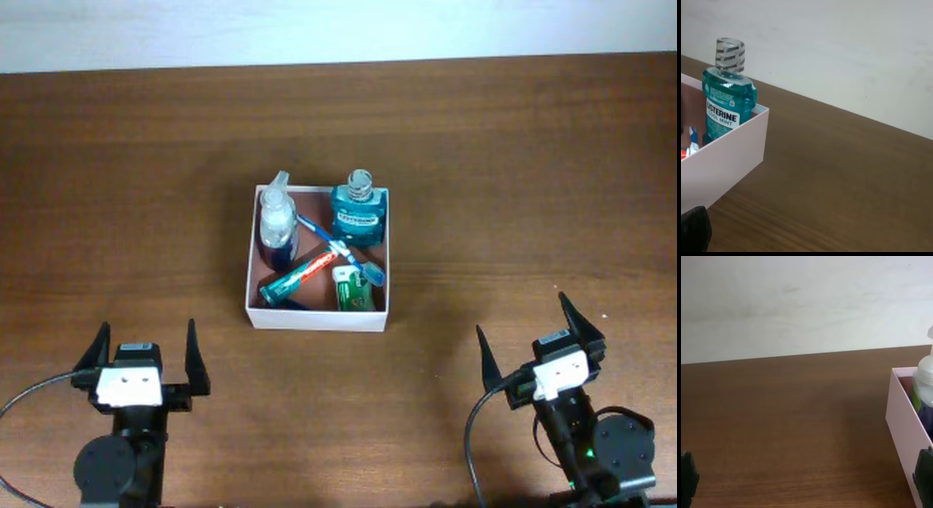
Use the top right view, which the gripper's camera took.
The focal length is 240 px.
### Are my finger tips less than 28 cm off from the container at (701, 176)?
yes

